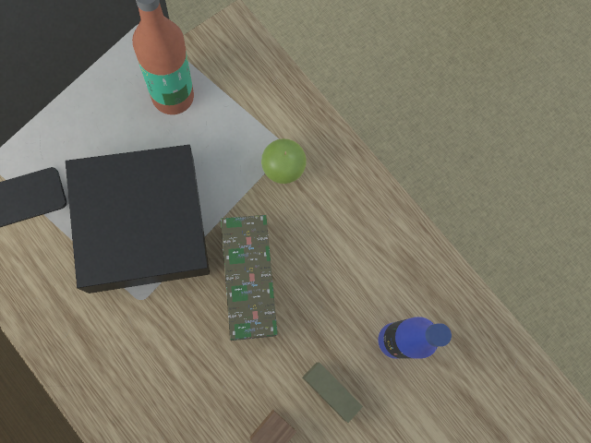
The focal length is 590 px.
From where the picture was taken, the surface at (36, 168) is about 1002 mm away.
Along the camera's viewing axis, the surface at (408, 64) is 2049 mm out.
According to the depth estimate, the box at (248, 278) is 924 mm from the camera.
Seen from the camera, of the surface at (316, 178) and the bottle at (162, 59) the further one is the surface at (316, 178).
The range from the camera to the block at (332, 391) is 923 mm.
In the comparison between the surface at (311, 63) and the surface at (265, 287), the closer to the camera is the surface at (265, 287).
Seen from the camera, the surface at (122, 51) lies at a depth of 1065 mm.
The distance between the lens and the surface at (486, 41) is 2097 mm.
